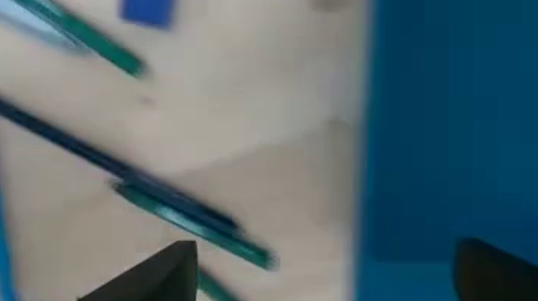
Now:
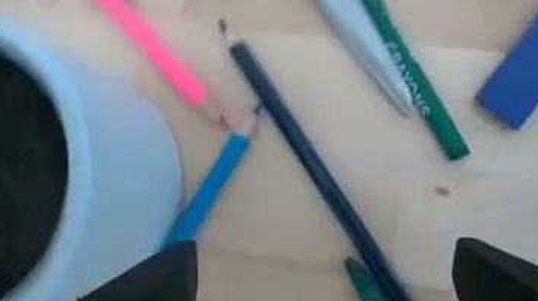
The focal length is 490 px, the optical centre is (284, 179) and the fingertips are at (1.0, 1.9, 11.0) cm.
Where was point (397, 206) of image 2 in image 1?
[122, 125]
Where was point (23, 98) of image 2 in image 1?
out of view
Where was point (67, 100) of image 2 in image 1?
out of view
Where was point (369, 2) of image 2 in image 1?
out of view
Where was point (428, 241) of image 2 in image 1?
[160, 140]
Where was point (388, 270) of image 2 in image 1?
[144, 172]
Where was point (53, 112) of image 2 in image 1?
out of view
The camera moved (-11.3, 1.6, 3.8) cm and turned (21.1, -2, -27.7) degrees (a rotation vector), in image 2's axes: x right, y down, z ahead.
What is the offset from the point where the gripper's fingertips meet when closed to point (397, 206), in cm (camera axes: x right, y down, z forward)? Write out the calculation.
Same point in image 1: (122, 125)
Lens distortion: small
Without the rotation = (122, 125) rotated by (-21.1, 2, 27.7) degrees = (141, 235)
Disparity in x = 141 - 397 = -256 px
Pixels from centre = 141 - 284 = -143 px
Depth = (focal length * move right - pixels from centre * move ahead) / disparity = (490 * (-11.3) - (-143) * 3.8) / (-256) = (-5537 - (-543.4)) / (-256) = -4993.6 / (-256) = 19.5 cm
Right of the camera = (x - centre x) * depth / focal length = (397 - 284) * 19.5 / 490 = 4.5 cm
Down from the camera = (y - centre y) * depth / focal length = (206 - 179) * 19.5 / 490 = 1.1 cm
Offset = (right, down, depth) - fingertips = (4.5, 1.1, 19.5) - (1.0, 1.9, 11.0) = (3.5, -0.8, 8.5) cm
Between the fingers? no
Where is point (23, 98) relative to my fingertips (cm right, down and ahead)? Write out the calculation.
Same point in image 1: out of view, so can't triangulate
Depth ≈ 14.0 cm
Right of the camera = (x - centre x) * depth / focal length = (23 - 284) * 14.0 / 490 = -7.5 cm
Down from the camera = (y - centre y) * depth / focal length = (98 - 179) * 14.0 / 490 = -2.3 cm
Offset = (right, down, depth) - fingertips = (-7.5, -2.3, 14.0) - (1.0, 1.9, 11.0) = (-8.5, -4.2, 3.0) cm
Between the fingers? no
